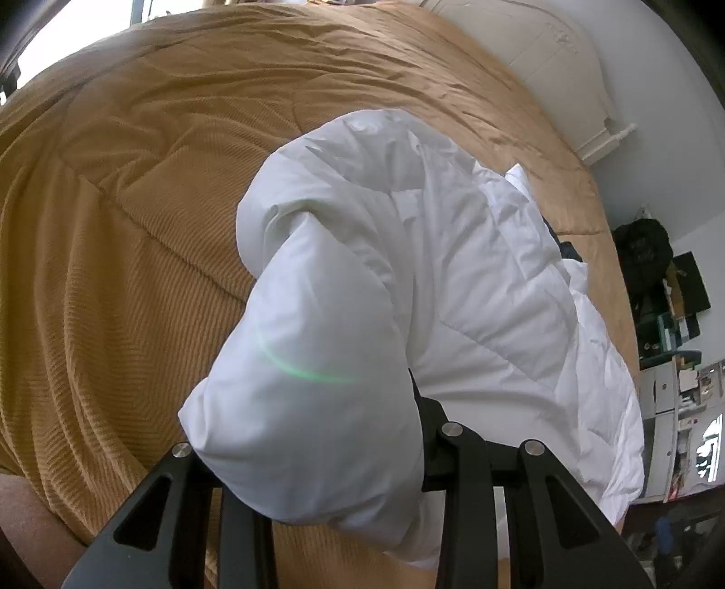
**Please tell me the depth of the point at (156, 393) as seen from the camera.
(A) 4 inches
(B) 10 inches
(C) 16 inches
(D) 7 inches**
(A) 4 inches

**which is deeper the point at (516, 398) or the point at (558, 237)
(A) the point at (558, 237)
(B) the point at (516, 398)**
(A) the point at (558, 237)

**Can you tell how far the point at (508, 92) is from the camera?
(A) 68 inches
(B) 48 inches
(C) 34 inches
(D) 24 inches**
(C) 34 inches

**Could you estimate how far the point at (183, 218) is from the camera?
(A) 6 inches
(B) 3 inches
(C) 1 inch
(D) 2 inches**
(A) 6 inches

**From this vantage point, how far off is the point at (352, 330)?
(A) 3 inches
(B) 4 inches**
(A) 3 inches

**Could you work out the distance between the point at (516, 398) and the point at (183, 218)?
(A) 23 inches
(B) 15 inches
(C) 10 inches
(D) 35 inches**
(C) 10 inches

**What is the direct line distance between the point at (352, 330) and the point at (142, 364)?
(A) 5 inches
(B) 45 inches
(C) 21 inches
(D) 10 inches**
(A) 5 inches

